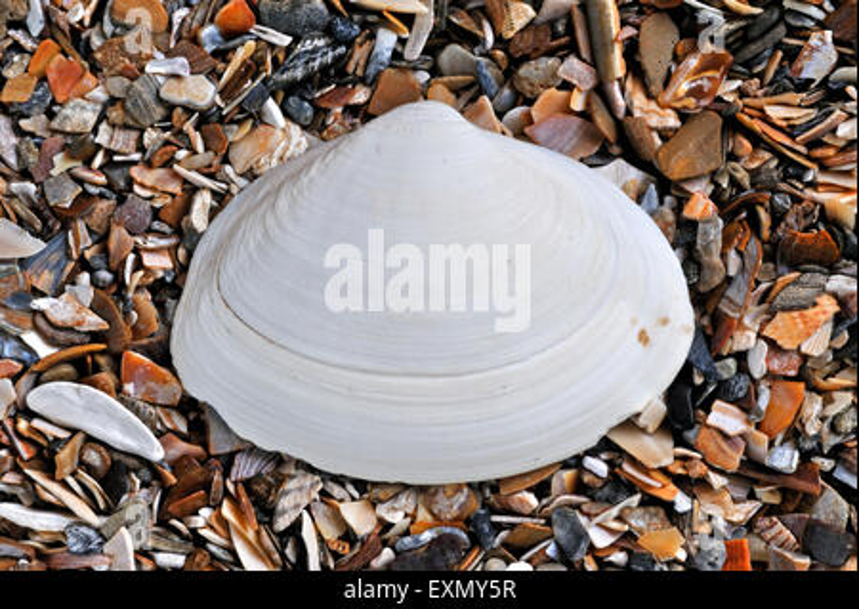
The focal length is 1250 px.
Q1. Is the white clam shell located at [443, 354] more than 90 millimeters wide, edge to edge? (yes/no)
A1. no

